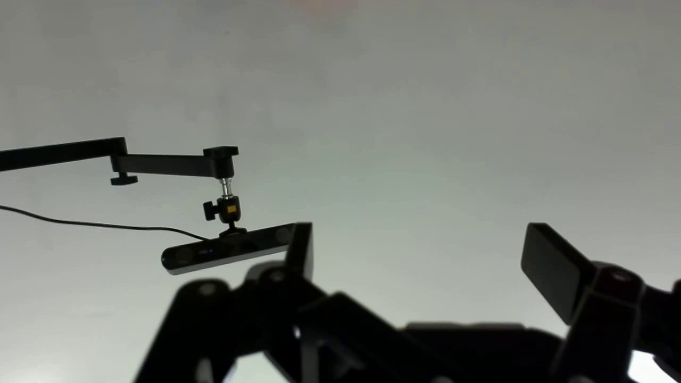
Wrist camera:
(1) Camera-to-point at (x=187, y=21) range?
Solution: about 38.9 in
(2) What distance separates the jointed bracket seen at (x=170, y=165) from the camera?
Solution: about 21.4 in
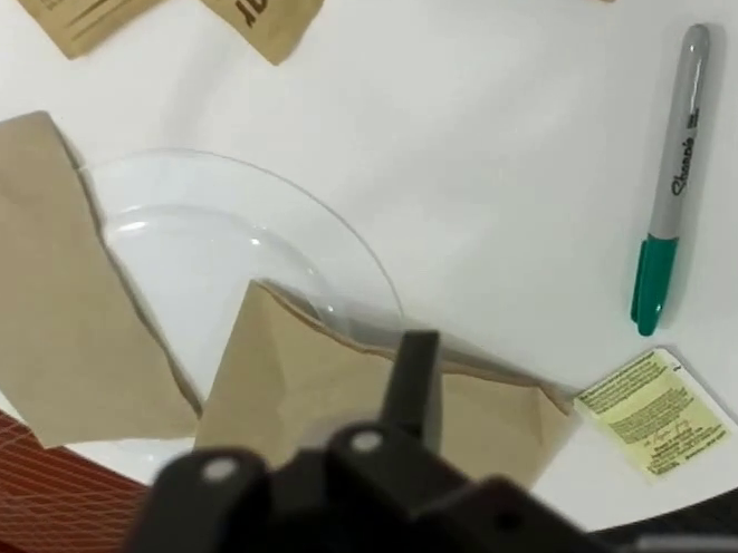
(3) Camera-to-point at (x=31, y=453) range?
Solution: about 33.7 in
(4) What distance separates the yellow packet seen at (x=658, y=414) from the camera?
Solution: about 14.8 in
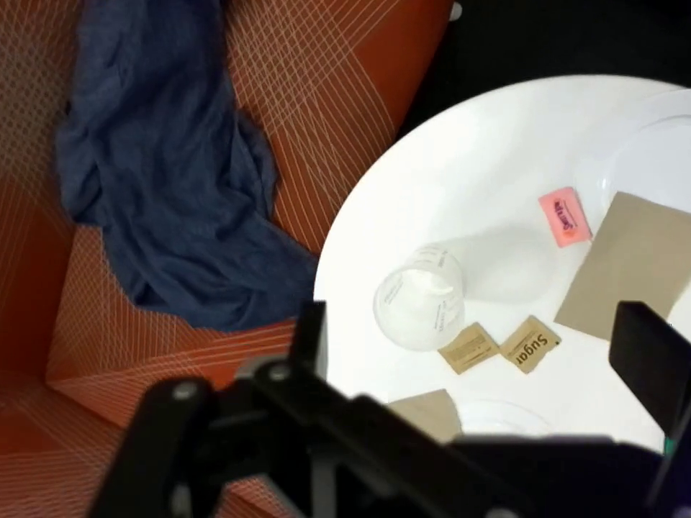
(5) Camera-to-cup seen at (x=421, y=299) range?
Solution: about 23.1 in
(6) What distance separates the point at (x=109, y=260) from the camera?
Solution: about 41.9 in
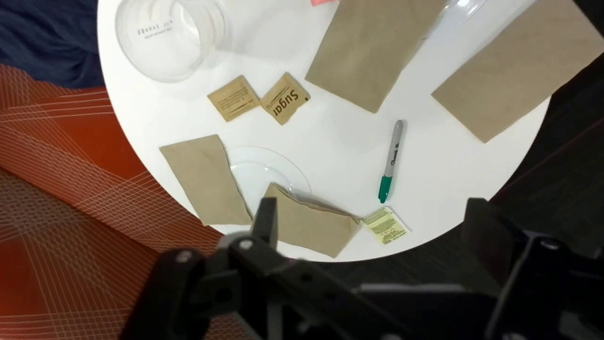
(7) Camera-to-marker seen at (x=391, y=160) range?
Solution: about 19.4 in
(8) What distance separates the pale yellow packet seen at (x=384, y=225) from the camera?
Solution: about 22.1 in
